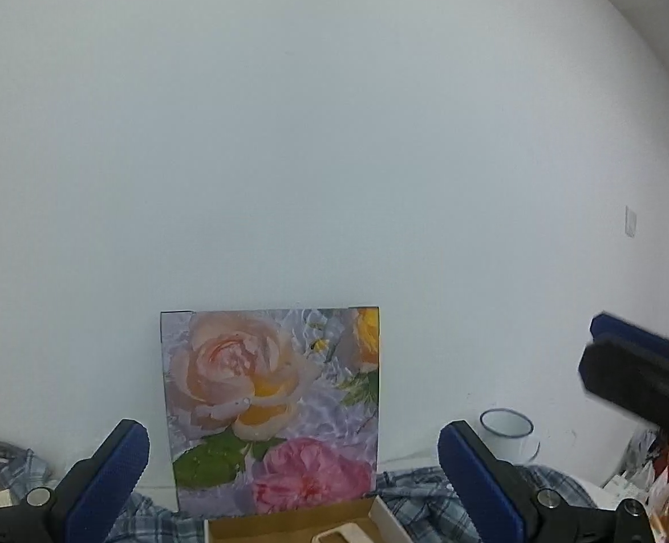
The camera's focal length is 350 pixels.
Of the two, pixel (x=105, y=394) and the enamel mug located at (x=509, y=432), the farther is the enamel mug located at (x=509, y=432).
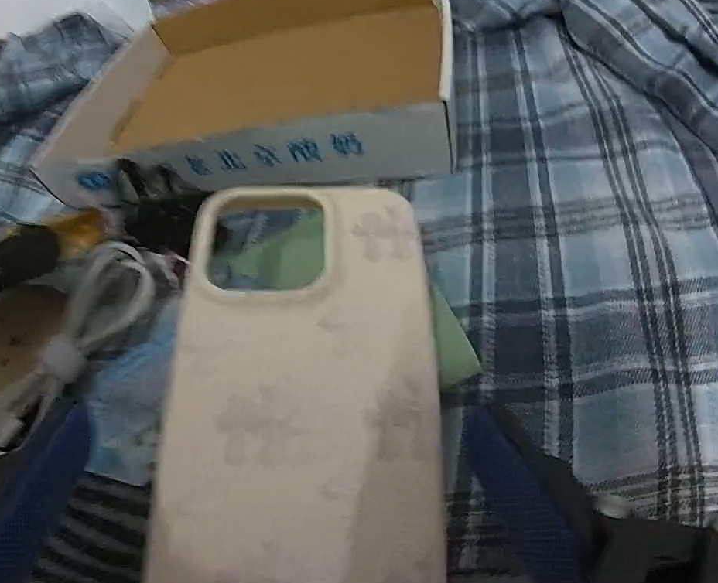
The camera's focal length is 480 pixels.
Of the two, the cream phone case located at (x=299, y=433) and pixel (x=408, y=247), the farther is pixel (x=408, y=247).
